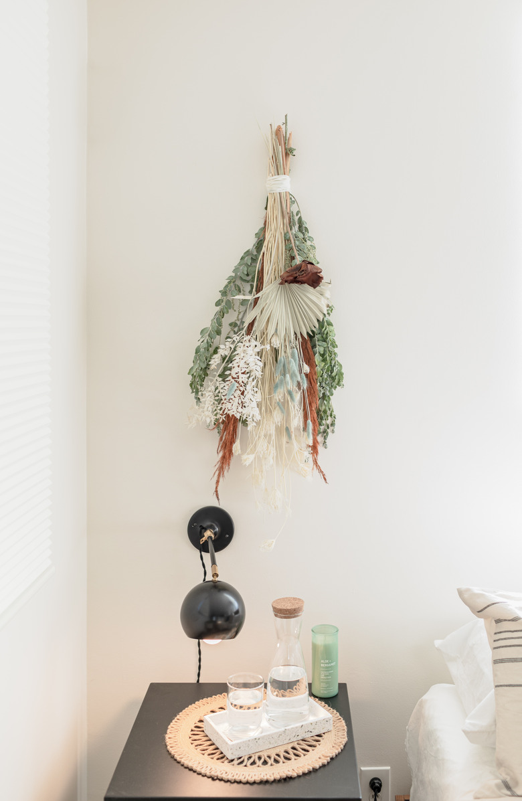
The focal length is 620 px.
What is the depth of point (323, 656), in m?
1.40
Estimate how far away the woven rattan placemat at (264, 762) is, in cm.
119.5
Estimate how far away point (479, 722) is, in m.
1.19
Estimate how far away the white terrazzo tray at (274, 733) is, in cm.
122.7
